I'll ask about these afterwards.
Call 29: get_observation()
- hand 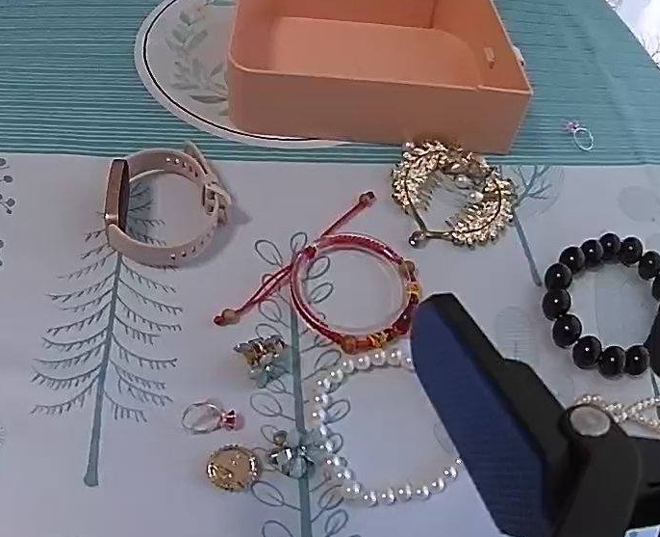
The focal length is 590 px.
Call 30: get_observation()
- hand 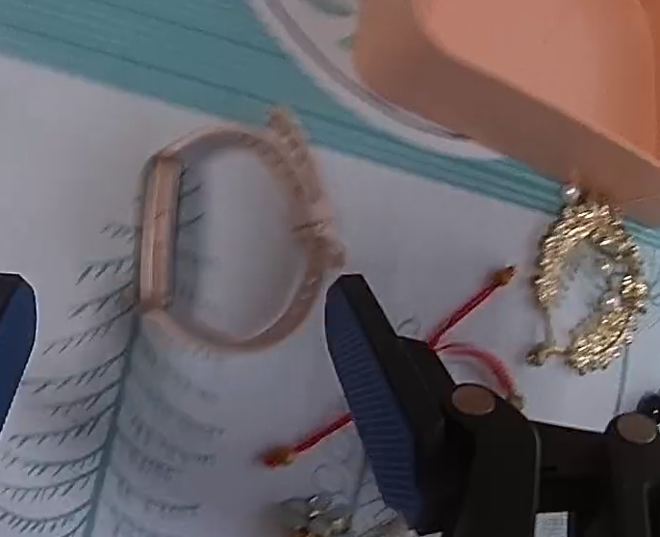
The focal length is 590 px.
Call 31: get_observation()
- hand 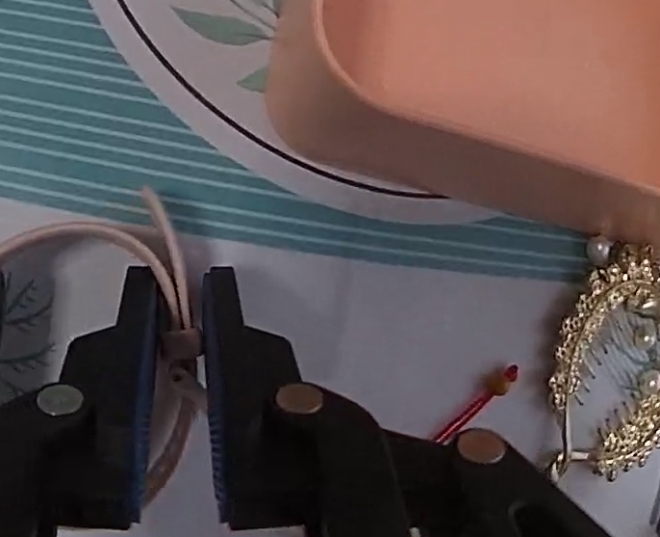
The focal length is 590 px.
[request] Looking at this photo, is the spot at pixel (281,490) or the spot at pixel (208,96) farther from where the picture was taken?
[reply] the spot at pixel (208,96)
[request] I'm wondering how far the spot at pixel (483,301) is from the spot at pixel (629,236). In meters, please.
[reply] approx. 0.049 m
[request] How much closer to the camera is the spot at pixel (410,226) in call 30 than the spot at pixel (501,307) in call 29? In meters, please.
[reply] 0.088 m
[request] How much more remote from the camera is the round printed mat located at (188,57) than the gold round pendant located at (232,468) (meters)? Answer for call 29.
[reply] approx. 0.136 m
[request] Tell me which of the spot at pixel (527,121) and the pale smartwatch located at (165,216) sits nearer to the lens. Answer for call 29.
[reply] the pale smartwatch located at (165,216)
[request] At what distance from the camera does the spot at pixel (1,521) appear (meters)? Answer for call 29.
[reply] approx. 0.194 m
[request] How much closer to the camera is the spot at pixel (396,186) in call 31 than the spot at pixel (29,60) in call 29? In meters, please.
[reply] 0.191 m
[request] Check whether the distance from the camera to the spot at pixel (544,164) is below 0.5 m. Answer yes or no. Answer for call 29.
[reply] yes
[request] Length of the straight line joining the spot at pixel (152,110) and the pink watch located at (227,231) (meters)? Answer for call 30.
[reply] approx. 0.043 m
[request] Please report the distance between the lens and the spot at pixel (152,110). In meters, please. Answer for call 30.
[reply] approx. 0.165 m
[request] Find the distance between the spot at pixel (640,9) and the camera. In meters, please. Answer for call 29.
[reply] approx. 0.612 m
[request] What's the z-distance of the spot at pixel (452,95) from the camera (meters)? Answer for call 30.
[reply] approx. 0.182 m
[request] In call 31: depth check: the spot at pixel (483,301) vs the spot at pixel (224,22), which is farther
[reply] the spot at pixel (483,301)
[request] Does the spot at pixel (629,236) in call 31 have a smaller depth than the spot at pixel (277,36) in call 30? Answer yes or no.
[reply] yes
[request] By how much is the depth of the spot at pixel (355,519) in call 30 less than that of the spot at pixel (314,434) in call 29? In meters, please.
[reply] 0.046 m
